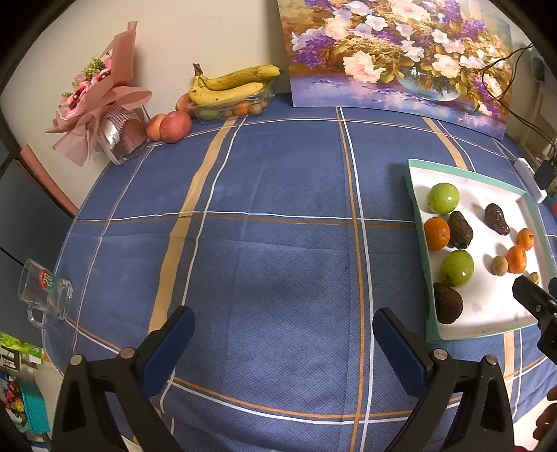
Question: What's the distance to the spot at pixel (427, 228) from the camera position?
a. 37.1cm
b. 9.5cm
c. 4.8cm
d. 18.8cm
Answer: d. 18.8cm

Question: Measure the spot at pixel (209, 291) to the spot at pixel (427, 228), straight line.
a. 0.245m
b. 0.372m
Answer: a. 0.245m

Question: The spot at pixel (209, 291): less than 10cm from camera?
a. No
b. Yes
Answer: a. No

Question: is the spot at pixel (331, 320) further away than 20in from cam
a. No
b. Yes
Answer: a. No

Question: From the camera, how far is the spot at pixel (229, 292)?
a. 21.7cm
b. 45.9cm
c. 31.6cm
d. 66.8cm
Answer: a. 21.7cm

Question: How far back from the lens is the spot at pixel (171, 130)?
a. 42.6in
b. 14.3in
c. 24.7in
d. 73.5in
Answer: b. 14.3in

